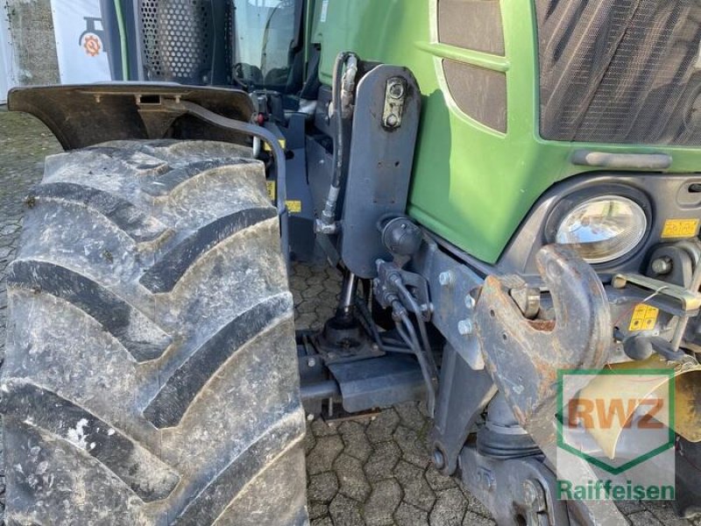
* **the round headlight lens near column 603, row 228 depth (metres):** 1.51
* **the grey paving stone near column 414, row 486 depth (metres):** 2.16
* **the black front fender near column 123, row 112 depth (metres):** 1.83
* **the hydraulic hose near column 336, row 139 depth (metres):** 1.80
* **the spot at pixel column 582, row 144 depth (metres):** 1.42
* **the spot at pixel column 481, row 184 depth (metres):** 1.53
